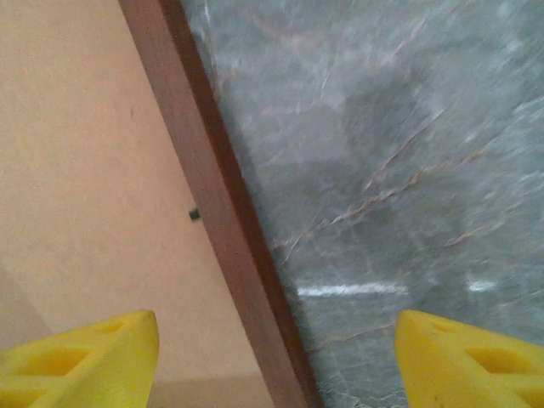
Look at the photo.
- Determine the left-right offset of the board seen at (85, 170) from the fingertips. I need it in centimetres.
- For the board seen at (85, 170): 8.9 centimetres left.
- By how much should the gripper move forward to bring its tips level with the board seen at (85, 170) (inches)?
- That'd be 3.0 inches.
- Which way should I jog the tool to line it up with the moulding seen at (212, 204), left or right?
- I'm going with left.
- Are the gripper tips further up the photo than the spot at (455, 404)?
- Yes.
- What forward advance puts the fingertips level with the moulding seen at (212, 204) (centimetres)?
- Around 4.3 centimetres to go.
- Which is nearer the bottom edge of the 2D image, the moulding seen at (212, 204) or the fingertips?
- The fingertips are closer to the bottom edge than the moulding seen at (212, 204).
